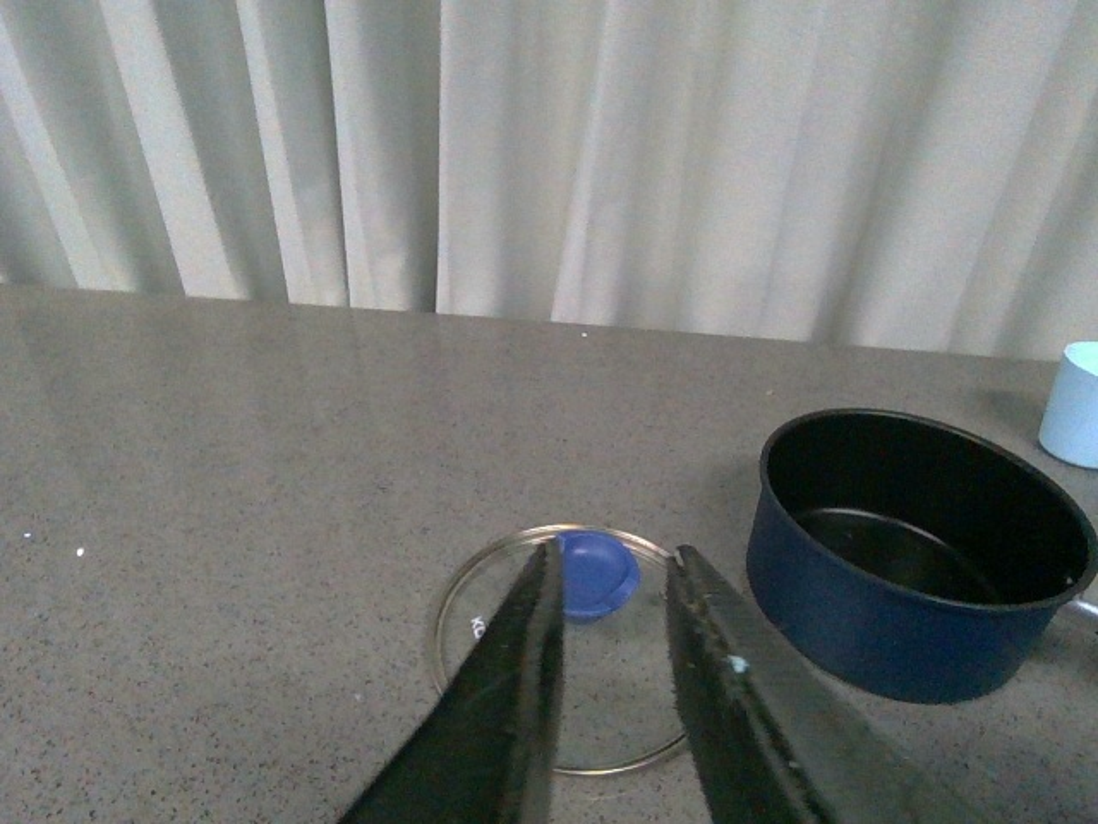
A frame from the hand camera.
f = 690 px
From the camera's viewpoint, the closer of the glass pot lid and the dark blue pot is the glass pot lid.
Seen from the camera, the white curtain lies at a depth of 64.0 cm.
